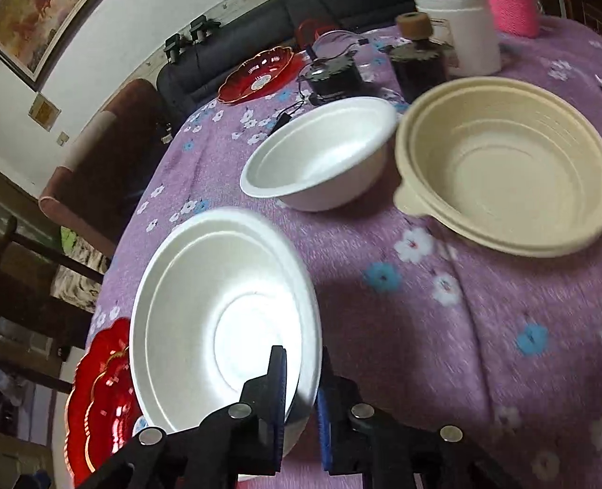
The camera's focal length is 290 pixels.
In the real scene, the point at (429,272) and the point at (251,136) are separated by 30 centimeters, point to point.
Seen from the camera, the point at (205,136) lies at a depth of 46 centimeters.
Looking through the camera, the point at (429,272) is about 16 centimeters away.
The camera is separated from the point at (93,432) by 19 centimeters.
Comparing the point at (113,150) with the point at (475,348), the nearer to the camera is the point at (475,348).
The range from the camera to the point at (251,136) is 37 centimeters.
